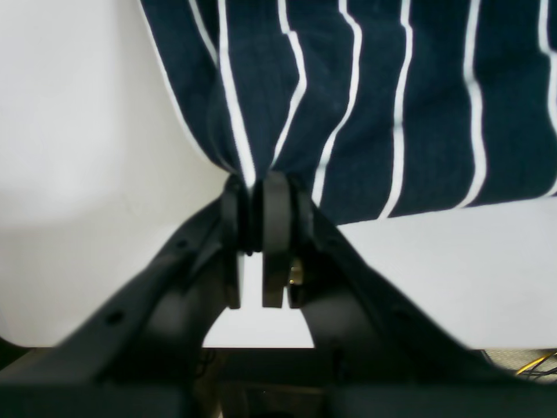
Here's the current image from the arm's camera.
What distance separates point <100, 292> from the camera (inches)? 9.2 in
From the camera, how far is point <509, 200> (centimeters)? 15.4 cm
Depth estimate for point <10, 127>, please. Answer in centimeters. 22.6 cm
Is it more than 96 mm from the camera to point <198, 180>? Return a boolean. True
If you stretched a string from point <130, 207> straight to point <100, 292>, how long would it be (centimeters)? 7.8 cm
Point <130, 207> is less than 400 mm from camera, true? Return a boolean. True
